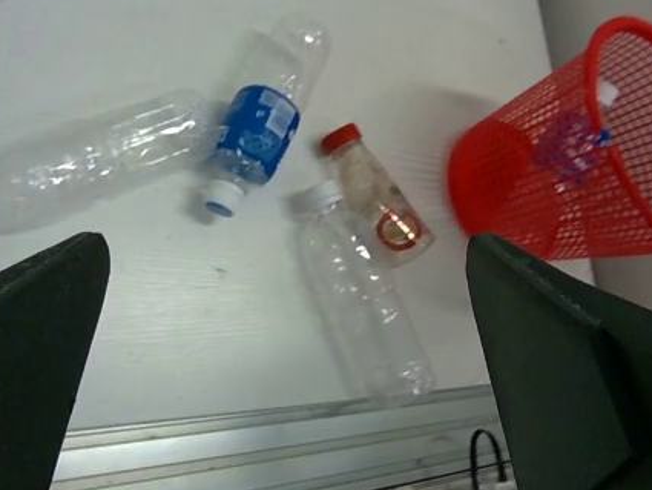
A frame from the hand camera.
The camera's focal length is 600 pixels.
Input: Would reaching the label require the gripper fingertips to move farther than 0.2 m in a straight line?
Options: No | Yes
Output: Yes
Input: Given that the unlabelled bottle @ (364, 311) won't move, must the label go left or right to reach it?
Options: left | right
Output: right
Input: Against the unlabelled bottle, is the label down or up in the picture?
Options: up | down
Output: up
